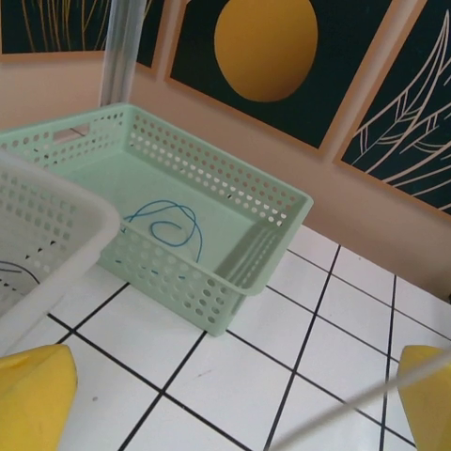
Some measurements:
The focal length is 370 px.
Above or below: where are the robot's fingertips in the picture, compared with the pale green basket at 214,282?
below
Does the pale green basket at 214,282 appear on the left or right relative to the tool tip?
left
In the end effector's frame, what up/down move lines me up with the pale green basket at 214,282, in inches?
down by 5 inches
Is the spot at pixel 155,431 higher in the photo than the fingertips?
no
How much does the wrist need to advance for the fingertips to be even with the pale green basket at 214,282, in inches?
about 9 inches
